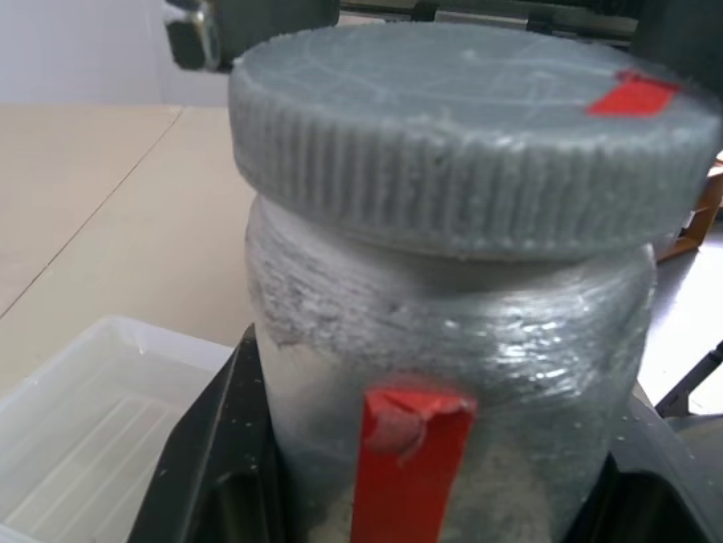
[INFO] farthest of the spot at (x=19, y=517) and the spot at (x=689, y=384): spot at (x=689, y=384)
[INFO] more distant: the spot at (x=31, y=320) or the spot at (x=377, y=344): spot at (x=31, y=320)
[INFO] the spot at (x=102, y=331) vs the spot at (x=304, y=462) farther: spot at (x=102, y=331)
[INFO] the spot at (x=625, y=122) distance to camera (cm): 5.2
